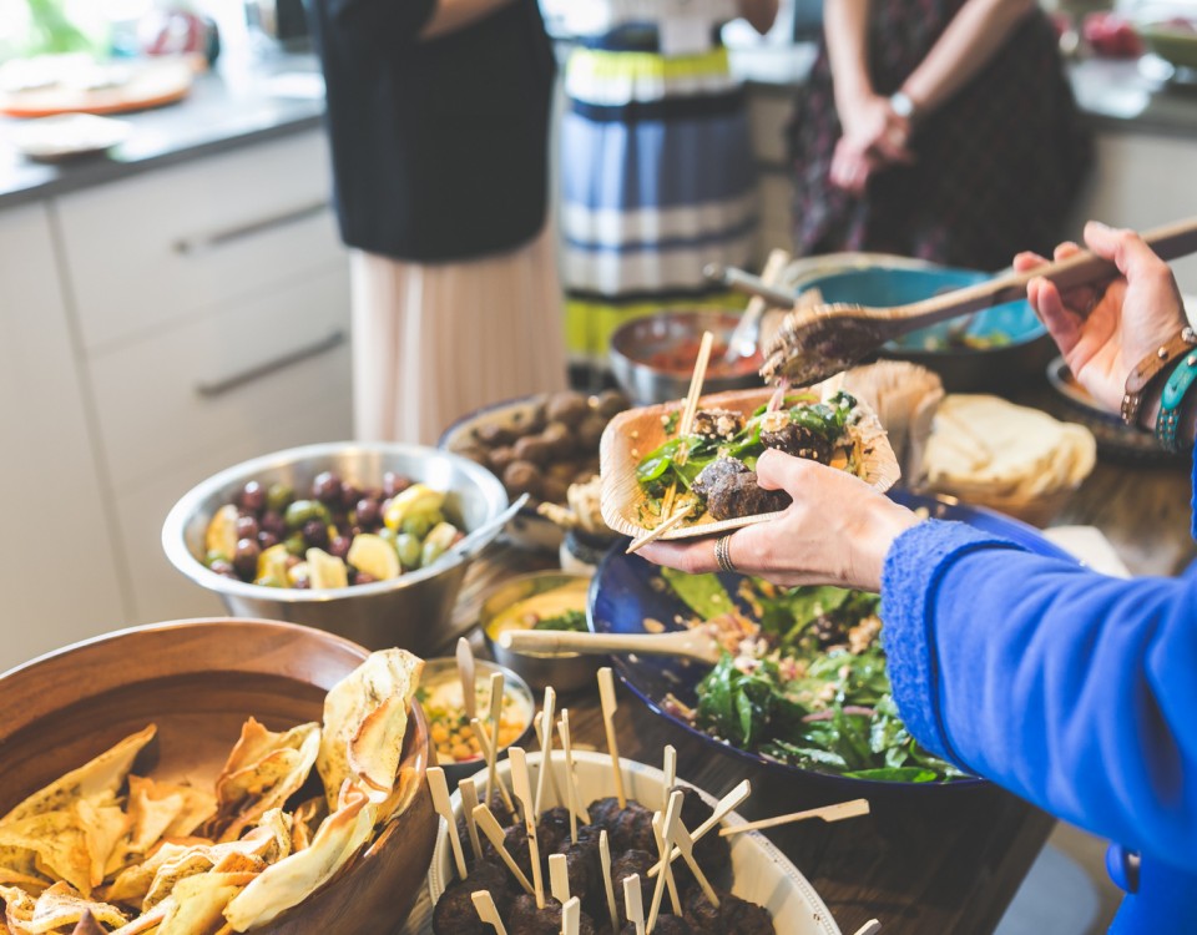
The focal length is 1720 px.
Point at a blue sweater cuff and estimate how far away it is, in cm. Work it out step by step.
Position in the image: (919, 622)
Opposite edges: (914, 737), (929, 520)
Apparent size = sqrt((929 - 914)^2 + (737 - 520)^2) = 218 px
Physical size: about 12.3 cm
Distance from the camera = focal length * physical size / apparent size = 1720 * 12.3 / 218 = 97.0 cm
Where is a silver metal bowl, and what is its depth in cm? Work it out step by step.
Position in the image: (357, 604)
Opposite edges: (162, 541), (489, 541)
Apparent size = 489 - 162 = 327 px
Physical size: about 25.4 cm
Distance from the camera = focal length * physical size / apparent size = 1720 * 25.4 / 327 = 133.6 cm
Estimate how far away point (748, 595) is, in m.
1.386
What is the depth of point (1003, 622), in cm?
92.1
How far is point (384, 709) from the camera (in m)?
1.055
